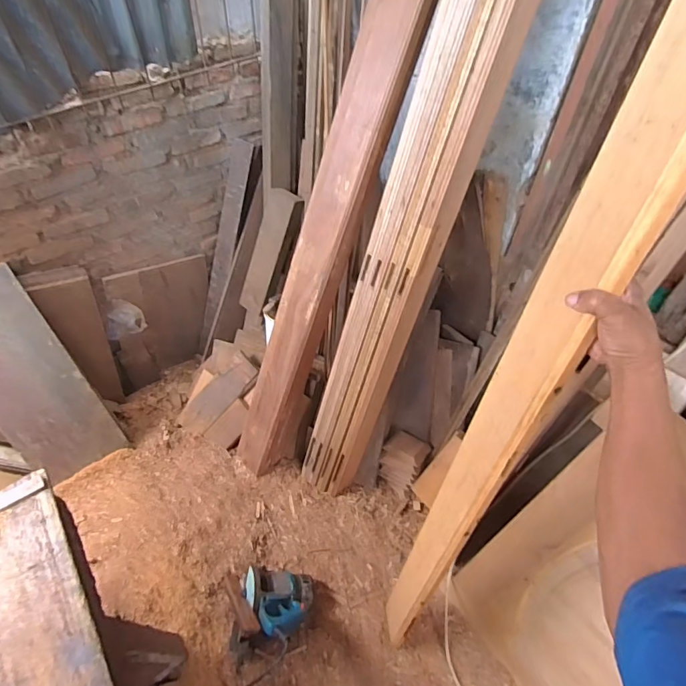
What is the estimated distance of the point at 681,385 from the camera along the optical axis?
100.7cm

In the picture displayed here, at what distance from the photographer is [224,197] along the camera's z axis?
1729 mm

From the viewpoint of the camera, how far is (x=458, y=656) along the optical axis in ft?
3.882

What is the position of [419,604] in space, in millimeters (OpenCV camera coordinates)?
(181, 618, 1028)

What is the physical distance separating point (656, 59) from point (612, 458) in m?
0.384

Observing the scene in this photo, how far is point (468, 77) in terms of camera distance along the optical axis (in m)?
0.834

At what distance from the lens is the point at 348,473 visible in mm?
1489

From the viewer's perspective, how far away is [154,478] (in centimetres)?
151.6

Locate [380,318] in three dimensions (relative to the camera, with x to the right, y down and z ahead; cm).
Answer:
(10.0, -6.5, 116.6)

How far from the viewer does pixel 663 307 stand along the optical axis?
1100mm

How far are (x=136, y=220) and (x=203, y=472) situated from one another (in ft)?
3.087

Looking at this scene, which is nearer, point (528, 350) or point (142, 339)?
point (528, 350)

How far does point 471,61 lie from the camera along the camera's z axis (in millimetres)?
822

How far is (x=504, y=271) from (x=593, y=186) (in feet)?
3.173

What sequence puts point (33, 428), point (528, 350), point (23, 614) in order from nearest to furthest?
point (528, 350) → point (23, 614) → point (33, 428)

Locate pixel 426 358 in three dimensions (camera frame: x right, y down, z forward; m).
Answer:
(0.311, 0.058, 1.608)

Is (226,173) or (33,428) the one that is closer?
(33,428)

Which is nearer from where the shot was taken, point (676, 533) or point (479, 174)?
point (676, 533)

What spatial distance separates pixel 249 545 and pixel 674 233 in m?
1.367

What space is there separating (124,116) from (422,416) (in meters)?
1.400

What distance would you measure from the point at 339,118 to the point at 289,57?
1.934ft

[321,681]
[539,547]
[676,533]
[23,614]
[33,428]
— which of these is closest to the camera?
[676,533]

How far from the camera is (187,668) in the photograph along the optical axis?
3.779 ft
